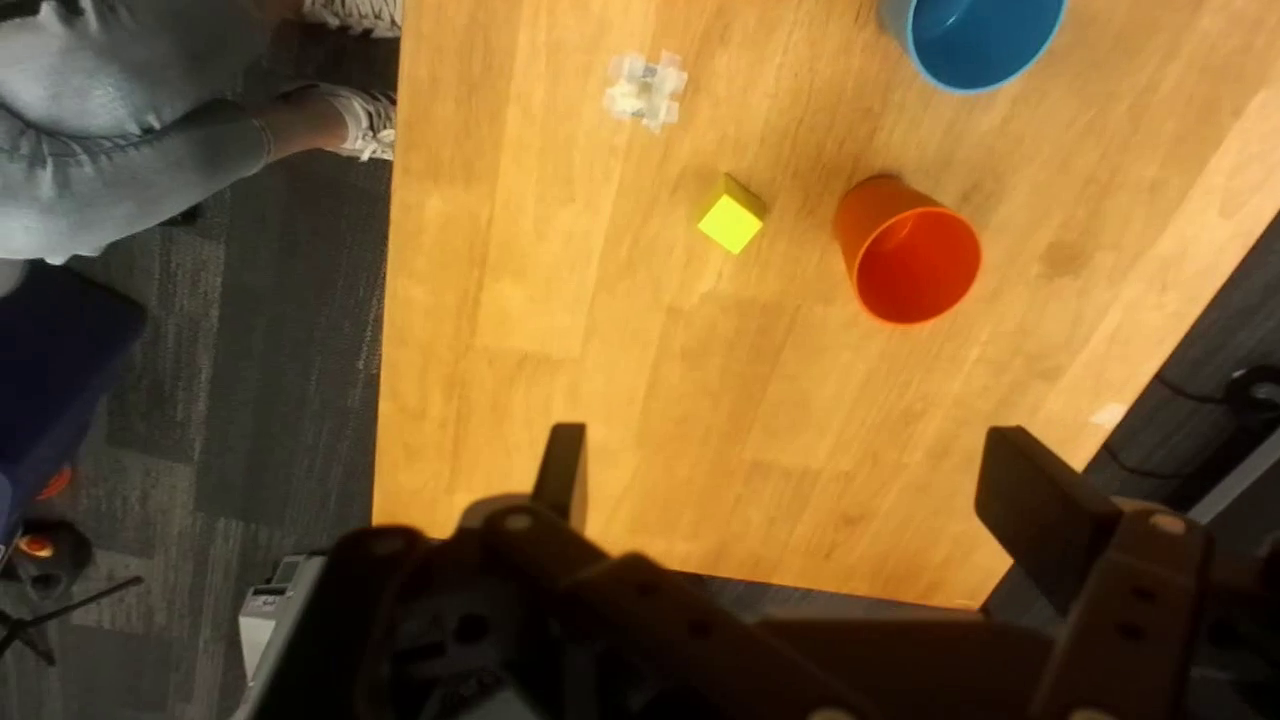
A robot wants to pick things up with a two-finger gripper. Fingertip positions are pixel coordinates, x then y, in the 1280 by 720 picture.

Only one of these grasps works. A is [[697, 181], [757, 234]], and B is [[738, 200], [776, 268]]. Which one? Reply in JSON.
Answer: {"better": "A", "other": "finger_hits_object"}

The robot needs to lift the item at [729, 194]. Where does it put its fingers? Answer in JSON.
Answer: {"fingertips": [[701, 237], [760, 183]]}

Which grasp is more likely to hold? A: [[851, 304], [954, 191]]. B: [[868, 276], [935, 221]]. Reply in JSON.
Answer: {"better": "A", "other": "too_narrow"}

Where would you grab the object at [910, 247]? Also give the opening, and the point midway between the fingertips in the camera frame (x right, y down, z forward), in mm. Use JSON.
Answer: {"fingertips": [[840, 293], [967, 202]], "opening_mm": 90, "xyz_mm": [159, -70, 452]}

